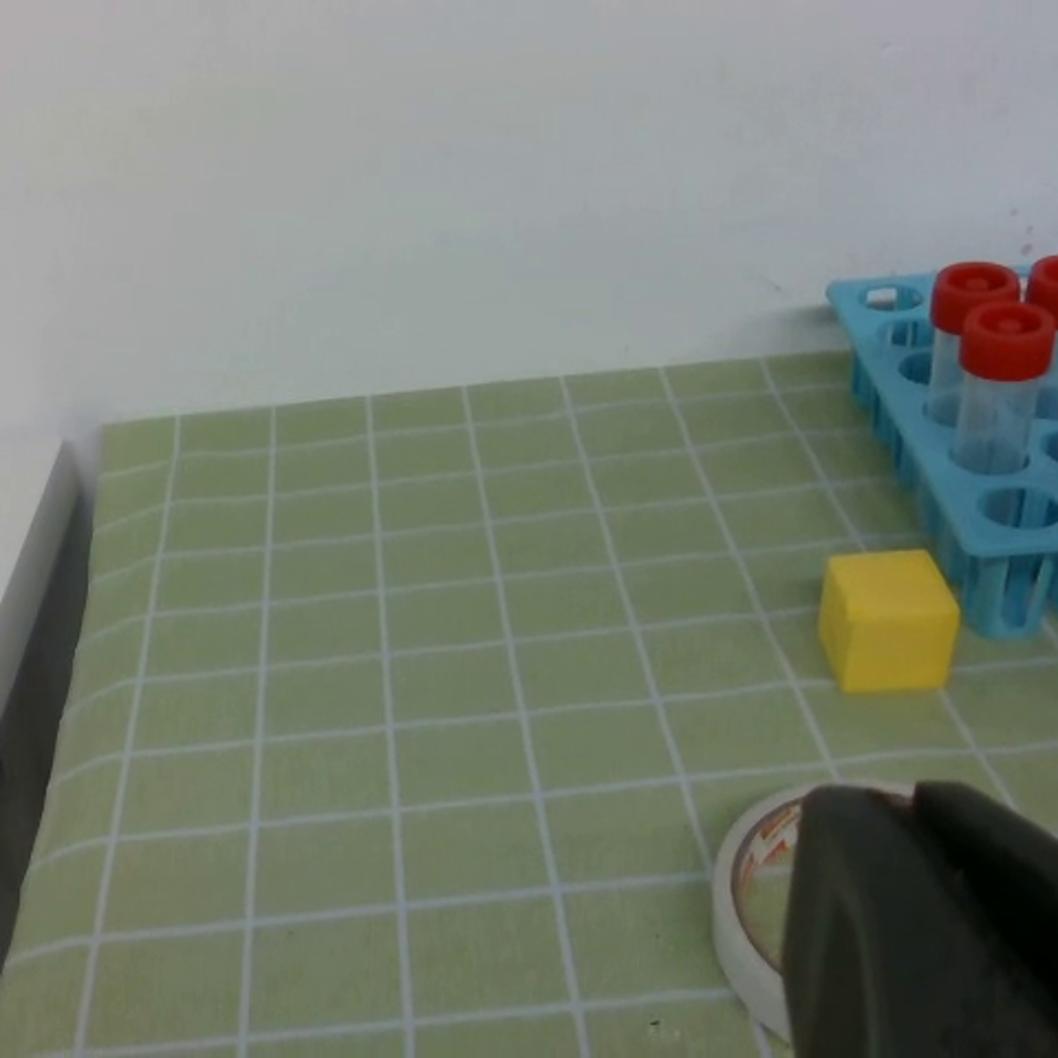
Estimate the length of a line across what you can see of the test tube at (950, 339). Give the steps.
Actual size ≈ 5.4 cm
Endpoints: (928, 385), (989, 263)
Size in the image = √((989 - 928)² + (385 - 263)²) = 136 px
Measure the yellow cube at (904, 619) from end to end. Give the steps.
Actual size ≈ 5.1 cm
Endpoints: (818, 623), (959, 617)
Size in the image = √((959 - 818)² + (623 - 617)²) = 141 px
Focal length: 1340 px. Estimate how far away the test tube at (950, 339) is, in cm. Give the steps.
Distance = focal length × actual size / size in the image = 1340 × 5.4 / 136 = 53.2 cm
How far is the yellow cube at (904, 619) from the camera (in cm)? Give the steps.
Distance = focal length × actual size / size in the image = 1340 × 5.1 / 141 = 48.5 cm
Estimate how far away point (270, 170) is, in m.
0.641
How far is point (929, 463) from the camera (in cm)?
52.0
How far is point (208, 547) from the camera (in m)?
0.621
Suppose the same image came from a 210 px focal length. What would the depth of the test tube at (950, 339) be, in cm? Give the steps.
Distance = focal length × actual size / size in the image = 210 × 5.4 / 136 = 8.3 cm
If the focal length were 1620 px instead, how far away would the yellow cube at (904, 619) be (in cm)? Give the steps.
Distance = focal length × actual size / size in the image = 1620 × 5.1 / 141 = 58.6 cm
